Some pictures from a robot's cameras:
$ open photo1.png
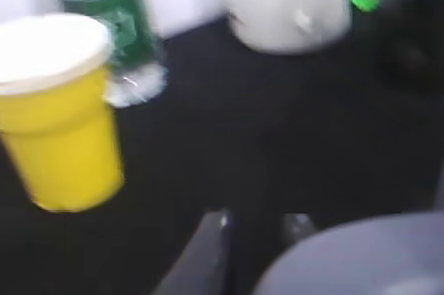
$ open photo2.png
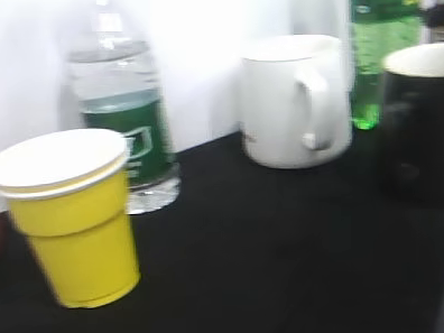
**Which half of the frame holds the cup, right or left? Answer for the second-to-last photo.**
left

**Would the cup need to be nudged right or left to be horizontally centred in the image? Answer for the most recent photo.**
left

